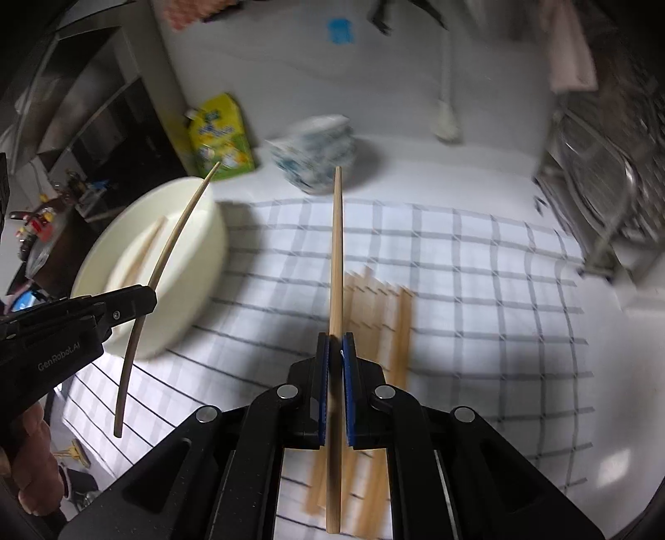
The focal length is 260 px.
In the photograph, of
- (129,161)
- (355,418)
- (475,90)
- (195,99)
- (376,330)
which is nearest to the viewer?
(355,418)

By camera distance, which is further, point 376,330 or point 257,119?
point 257,119

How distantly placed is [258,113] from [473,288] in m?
0.449

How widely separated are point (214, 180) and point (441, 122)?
44.8cm

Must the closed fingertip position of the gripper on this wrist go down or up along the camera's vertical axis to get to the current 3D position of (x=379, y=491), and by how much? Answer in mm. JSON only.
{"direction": "down", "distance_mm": 128}

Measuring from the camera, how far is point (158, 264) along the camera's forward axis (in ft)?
0.508

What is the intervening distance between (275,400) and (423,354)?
0.576 ft

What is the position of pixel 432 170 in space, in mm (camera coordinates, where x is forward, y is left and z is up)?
(375, -164, 188)

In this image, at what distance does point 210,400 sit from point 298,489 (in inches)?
4.75

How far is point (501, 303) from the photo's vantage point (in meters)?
0.225

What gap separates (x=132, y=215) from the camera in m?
0.343

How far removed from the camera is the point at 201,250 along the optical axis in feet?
0.785

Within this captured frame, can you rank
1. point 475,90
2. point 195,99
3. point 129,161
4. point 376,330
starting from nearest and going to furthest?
1. point 376,330
2. point 475,90
3. point 195,99
4. point 129,161

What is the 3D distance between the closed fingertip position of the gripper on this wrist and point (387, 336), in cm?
11.1

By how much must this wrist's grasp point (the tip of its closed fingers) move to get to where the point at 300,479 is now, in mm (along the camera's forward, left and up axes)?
(36, 29, -127)

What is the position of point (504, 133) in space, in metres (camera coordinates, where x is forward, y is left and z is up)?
(0.301, -0.286, 0.252)

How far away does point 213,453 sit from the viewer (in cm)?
5.2

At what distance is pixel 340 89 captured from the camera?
326mm

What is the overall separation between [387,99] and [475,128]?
15.2 cm

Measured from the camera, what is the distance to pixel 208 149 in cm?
42.2

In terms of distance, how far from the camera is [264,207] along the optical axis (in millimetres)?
345

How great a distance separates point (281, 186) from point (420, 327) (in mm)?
322

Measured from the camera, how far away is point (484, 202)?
1.046 feet

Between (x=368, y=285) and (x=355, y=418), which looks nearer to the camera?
(x=355, y=418)

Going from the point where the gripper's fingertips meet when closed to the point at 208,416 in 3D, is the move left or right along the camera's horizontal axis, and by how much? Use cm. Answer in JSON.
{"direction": "left", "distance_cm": 3.8}

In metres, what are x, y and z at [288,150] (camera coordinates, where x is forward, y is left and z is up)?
(0.291, 0.058, 0.170)
